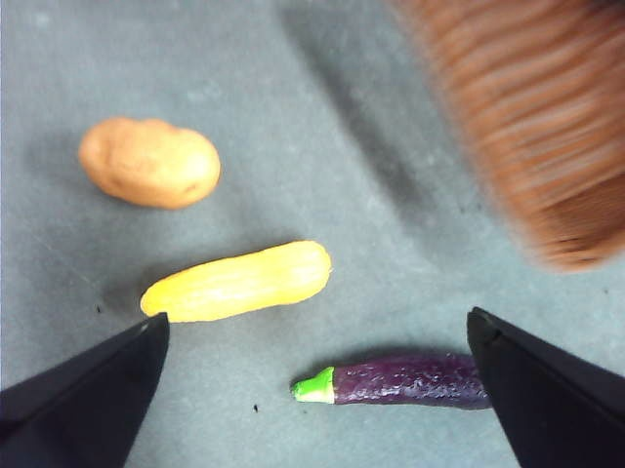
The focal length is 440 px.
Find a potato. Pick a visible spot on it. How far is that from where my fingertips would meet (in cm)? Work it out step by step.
Where the fingertips would meet: pixel (319, 324), depth ≈ 13.3 cm
Potato: pixel (148, 163), depth ≈ 29.7 cm
Ahead = object depth - fingertip depth = 29.7 - 13.3 = 16.4 cm
Right of the fingertips ≈ -11.4 cm
Down from the fingertips ≈ -7.5 cm
Distance = sqrt(ahead^2 + right^2 + down^2) = sqrt(16.4^2 + (-11.4)^2 + (-7.5)^2) = 21.3 cm
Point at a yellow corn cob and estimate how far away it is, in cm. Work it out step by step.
Position in the image: (287, 273)
Edges: (142, 308), (330, 263)
Span in pixels = sqrt((330 - 142)^2 + (308 - 263)^2) = 193 px
True span ≈ 13.2 cm
Depth = focal length * true span / span in pixels = 440 * 13.2 / 193 = 30.1 cm
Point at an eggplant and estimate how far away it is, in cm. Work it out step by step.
Position in the image: (441, 379)
Edges: (390, 403), (392, 356)
Span in pixels = sqrt((392 - 390)^2 + (403 - 356)^2) = 47 px
True span ≈ 3.2 cm
Depth = focal length * true span / span in pixels = 440 * 3.2 / 47 = 30.0 cm
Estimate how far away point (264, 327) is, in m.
0.332
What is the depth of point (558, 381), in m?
0.092
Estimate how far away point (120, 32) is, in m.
0.402
